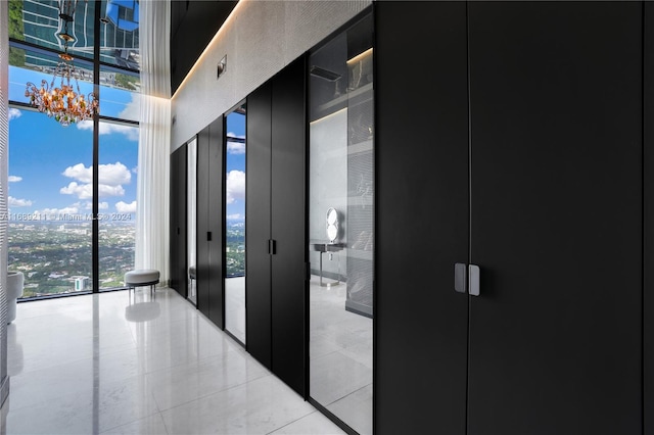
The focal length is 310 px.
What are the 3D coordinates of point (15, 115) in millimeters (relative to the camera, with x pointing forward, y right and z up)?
(5523, -5625, 1838)

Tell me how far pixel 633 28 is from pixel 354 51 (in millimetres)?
1518

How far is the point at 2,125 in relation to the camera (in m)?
2.71

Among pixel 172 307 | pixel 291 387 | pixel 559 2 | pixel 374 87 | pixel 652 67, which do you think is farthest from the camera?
pixel 172 307

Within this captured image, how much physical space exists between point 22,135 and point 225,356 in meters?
5.82

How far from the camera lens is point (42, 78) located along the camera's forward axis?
18.9 ft

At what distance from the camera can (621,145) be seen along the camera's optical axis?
3.34 feet

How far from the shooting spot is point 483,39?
1371mm

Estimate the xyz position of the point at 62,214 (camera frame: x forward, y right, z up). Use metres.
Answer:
(5.84, -5.05, 0.05)

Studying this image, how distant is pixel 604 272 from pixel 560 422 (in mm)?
602

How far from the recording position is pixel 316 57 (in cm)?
252

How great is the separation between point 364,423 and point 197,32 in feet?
19.2

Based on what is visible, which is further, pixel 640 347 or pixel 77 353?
pixel 77 353

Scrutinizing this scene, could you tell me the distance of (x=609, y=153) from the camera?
1.04m

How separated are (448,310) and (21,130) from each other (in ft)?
25.1

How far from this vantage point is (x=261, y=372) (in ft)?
9.82

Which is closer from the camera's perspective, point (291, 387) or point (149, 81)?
point (291, 387)

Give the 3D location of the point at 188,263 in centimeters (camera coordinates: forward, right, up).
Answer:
(552, -250, -84)

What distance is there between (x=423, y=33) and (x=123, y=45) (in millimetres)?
7148

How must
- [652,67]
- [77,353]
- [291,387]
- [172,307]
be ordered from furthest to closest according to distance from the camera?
1. [172,307]
2. [77,353]
3. [291,387]
4. [652,67]

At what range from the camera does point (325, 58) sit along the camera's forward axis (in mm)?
2434

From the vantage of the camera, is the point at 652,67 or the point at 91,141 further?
the point at 91,141

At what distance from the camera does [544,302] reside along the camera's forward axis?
120 centimetres
